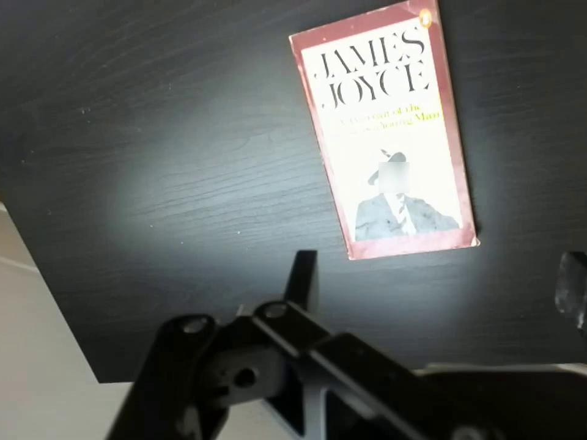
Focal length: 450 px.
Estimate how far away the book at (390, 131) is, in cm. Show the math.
True span ≈ 10.8 cm
Edge pixels: (319, 144), (456, 120)
Span in pixels = √((456 − 319)² + (144 − 120)²) = 139 px
Depth = focal length × true span / span in pixels = 450 × 10.8 / 139 = 35.0 cm
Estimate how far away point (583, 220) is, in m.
0.336
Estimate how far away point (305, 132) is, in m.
0.362
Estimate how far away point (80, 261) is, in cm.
48.0
